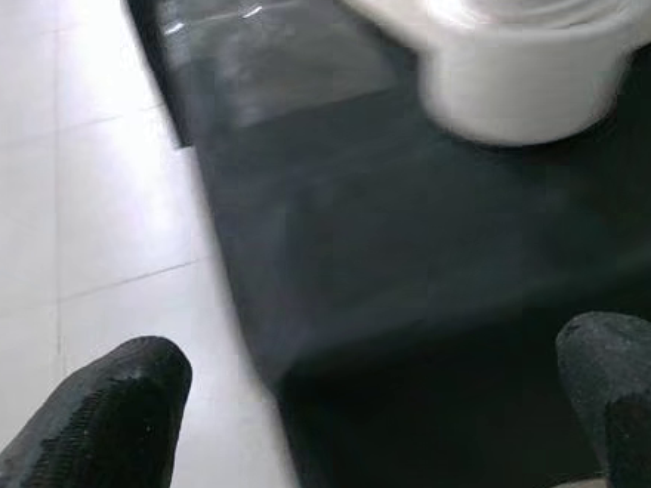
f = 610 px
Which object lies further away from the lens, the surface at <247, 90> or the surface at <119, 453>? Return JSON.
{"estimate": "surface at <247, 90>"}
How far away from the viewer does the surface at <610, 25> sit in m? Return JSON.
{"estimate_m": 0.171}
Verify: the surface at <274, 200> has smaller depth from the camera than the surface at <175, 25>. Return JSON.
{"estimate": true}
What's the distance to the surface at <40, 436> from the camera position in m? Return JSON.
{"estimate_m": 0.069}
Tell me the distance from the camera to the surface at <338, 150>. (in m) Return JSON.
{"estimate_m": 0.218}
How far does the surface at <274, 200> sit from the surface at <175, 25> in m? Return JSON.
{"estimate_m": 0.138}
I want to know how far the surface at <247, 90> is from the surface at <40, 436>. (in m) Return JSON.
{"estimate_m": 0.200}
